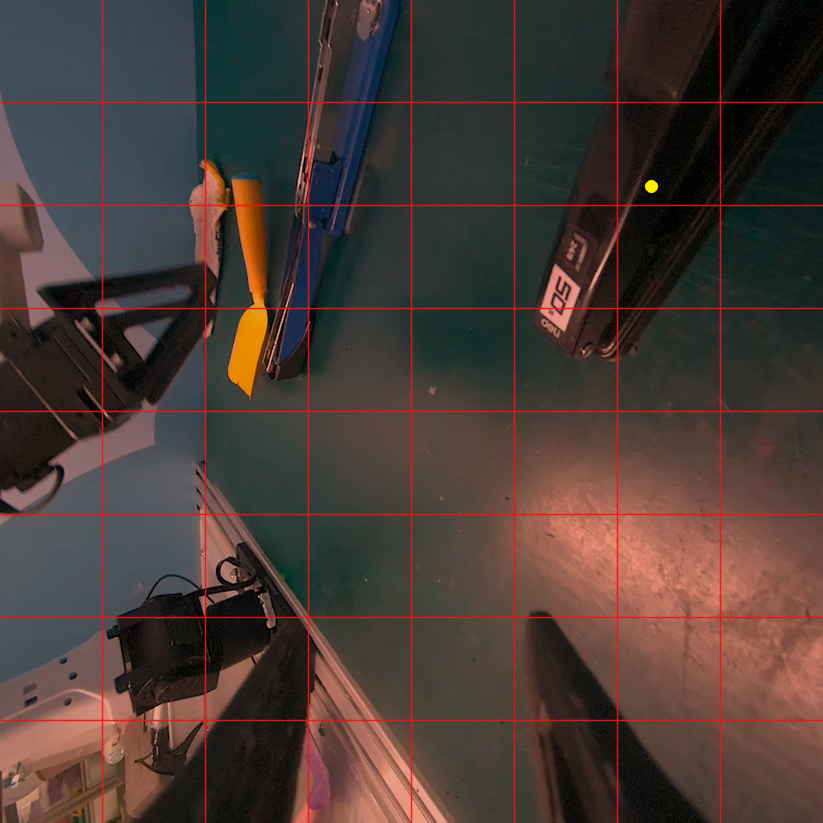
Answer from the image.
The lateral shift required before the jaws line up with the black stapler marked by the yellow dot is 7 centimeters to the right.
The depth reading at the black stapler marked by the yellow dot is 14 centimeters.
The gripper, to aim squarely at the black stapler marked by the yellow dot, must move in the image up.
